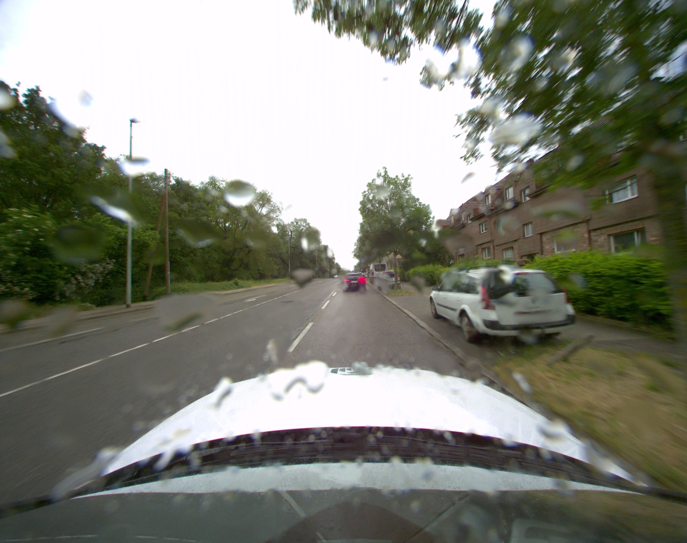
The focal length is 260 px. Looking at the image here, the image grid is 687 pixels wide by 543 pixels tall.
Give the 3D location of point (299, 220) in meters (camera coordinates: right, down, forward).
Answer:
(-15.06, -15.17, 79.26)

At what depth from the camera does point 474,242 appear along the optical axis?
95.5 ft

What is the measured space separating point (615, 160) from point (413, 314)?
6660 millimetres

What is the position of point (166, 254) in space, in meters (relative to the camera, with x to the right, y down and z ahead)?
(-16.80, -1.37, 23.73)

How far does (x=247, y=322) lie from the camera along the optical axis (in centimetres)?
803

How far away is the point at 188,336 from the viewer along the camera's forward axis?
6236 millimetres

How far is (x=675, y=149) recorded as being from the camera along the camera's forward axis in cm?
238

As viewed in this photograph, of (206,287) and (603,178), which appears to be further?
(206,287)

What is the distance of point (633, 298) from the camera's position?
553 centimetres

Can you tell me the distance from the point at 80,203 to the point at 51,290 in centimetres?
734

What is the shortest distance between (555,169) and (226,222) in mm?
52728

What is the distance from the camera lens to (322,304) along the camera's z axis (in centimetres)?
1203

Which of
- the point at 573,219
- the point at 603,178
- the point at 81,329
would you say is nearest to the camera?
the point at 603,178

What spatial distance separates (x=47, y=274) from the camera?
11.2 metres

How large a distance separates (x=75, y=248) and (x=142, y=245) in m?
3.06

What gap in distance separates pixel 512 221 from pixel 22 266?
30014 mm

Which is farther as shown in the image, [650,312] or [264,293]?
[264,293]

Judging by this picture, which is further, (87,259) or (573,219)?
(573,219)

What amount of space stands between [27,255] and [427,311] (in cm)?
1679

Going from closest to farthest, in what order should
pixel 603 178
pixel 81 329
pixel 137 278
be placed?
pixel 603 178 → pixel 81 329 → pixel 137 278

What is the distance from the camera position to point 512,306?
15.1 ft

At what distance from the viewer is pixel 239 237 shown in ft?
151

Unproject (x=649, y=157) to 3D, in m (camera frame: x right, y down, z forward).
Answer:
(2.88, -1.06, 2.46)
